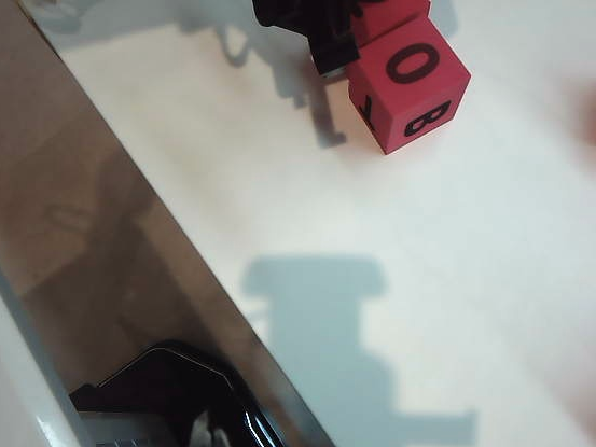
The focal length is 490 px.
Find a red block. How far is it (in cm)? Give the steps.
Pixel: (407, 78)
Edges: (359, 111), (454, 55)
Span in the image = sqrt((454 - 359)**2 + (111 - 55)**2) = 110 px
True span ~ 6.6 cm
Distance = focal length * true span / span in the image = 490 * 6.6 / 110 = 29.4 cm
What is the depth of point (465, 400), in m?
0.29
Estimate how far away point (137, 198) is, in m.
1.17
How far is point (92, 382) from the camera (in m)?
1.10
